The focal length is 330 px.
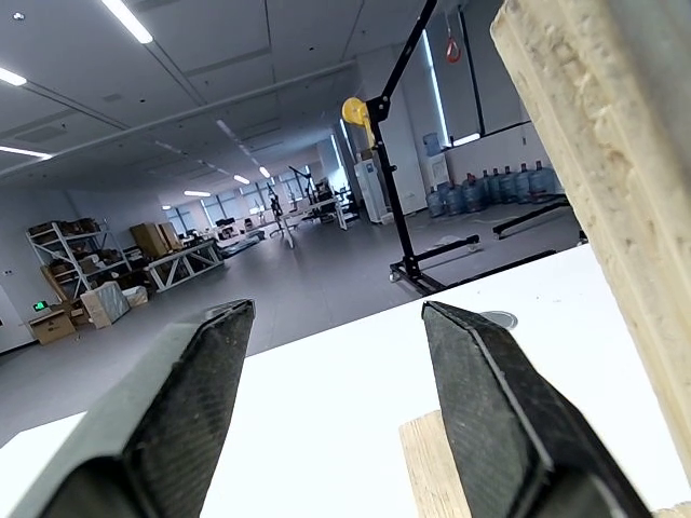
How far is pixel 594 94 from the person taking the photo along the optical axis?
0.07 m

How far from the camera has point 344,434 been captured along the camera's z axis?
29.3cm

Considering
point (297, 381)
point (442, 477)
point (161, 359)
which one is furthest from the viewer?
point (297, 381)

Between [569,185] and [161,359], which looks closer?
[161,359]

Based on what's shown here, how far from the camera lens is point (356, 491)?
236 mm

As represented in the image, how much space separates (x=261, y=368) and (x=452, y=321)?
0.41 metres

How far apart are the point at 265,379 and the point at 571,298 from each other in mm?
384

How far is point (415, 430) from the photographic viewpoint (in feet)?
0.78

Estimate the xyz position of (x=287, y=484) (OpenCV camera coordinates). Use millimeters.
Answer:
(-46, 160, 262)

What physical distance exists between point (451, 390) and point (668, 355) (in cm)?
6.7

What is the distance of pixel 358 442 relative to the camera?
27.8 cm

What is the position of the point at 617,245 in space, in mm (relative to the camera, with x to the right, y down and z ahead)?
(76, -11, 92)

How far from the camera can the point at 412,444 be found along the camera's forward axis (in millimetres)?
228

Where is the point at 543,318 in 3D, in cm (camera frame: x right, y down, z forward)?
(21.6, 3.9, 35.9)

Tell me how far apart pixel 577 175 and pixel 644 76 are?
0.101 feet

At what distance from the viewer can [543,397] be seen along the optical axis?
57 millimetres

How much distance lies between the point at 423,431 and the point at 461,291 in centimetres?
28.8

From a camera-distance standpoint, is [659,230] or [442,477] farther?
[442,477]

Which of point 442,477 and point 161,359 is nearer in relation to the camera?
point 161,359

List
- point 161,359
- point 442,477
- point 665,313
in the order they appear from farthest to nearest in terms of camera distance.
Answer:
point 442,477
point 665,313
point 161,359

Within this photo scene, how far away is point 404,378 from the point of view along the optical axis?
338 mm

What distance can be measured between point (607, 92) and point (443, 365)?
2.89 inches

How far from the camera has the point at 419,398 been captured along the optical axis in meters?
0.30
